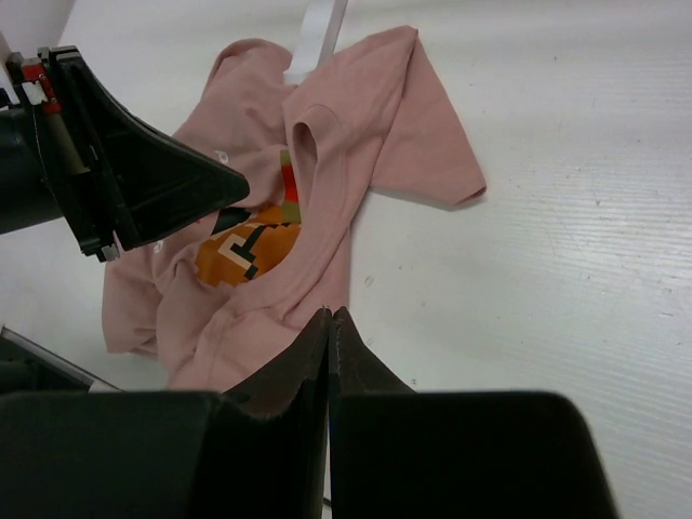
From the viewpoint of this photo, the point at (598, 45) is 298 mm away.
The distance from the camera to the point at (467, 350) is 289 mm.
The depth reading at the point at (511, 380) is 272 mm.
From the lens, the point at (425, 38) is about 364 mm away.
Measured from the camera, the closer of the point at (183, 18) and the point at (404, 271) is the point at (404, 271).
